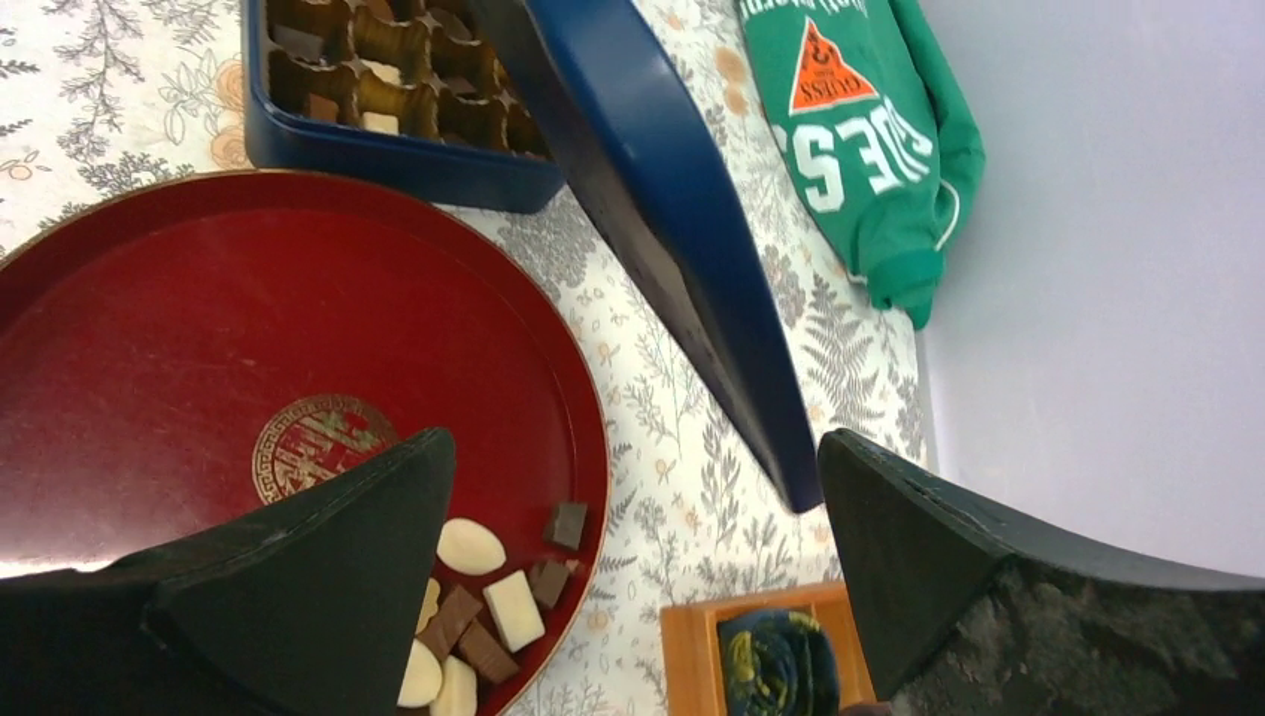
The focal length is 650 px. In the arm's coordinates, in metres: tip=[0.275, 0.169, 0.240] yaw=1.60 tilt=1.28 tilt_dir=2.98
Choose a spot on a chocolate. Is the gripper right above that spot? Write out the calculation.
Chocolate: pixel (485, 655)
Where the gripper would land: (394, 529)
Error right in the picture ≈ 0.047 m
Error up in the picture ≈ -0.061 m
Picture right, in the arm's axes = (cos(yaw), sin(yaw)) = (cos(1.60), sin(1.60)) = (-0.029, 1.000)
Picture up, in the arm's axes = (-sin(yaw), cos(yaw)) = (-1.000, -0.029)
Move = error right × picture right + error up × picture up = 0.047 × (-0.029, 1.000) + (-0.061) × (-1.000, -0.029) = (0.060, 0.049) m
New position = tip + move = (0.275, 0.169) + (0.060, 0.049) = (0.335, 0.218) m
Length of the move = √(0.060² + 0.049²) = 0.077 m
Lined up (within 0.02 m)? 0.077 ≥ 0.02, so no
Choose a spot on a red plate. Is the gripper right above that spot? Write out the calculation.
Red plate: pixel (261, 319)
Where the gripper would land: (394, 529)
Error right in the picture ≈ -0.078 m
Error up in the picture ≈ 0.099 m
Picture right, in the arm's axes = (cos(yaw), sin(yaw)) = (cos(1.60), sin(1.60)) = (-0.029, 1.000)
Picture up, in the arm's axes = (-sin(yaw), cos(yaw)) = (-1.000, -0.029)
Move = error right × picture right + error up × picture up = -0.078 × (-0.029, 1.000) + 0.099 × (-1.000, -0.029) = (-0.097, -0.081) m
New position = tip + move = (0.275, 0.169) + (-0.097, -0.081) = (0.178, 0.088) m
Length of the move = √((-0.097)² + (-0.081)²) = 0.126 m
Lined up (within 0.02 m)? 0.126 ≥ 0.02, so no
